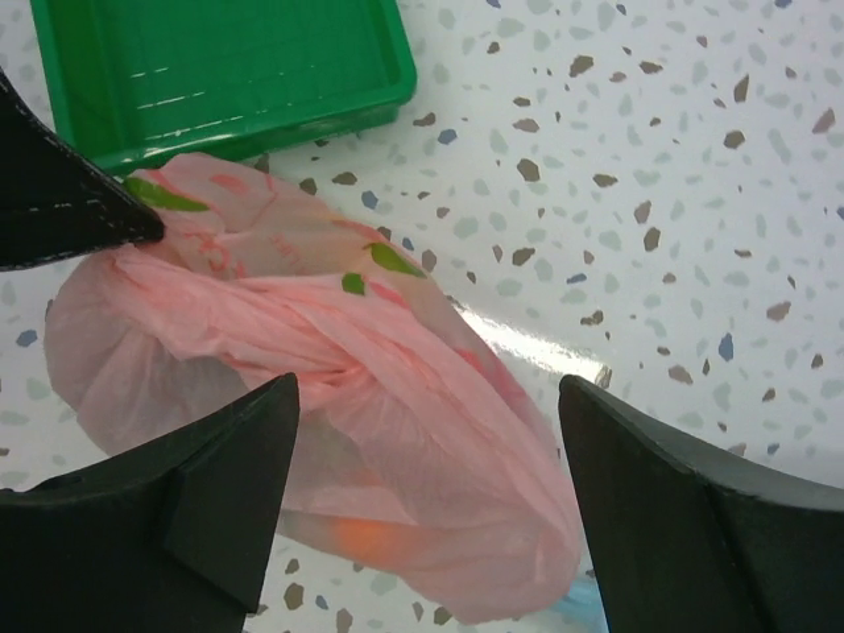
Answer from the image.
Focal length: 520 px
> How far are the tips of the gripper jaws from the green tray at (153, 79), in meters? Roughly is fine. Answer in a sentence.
The separation between the fingertips and the green tray measures 0.41 m.
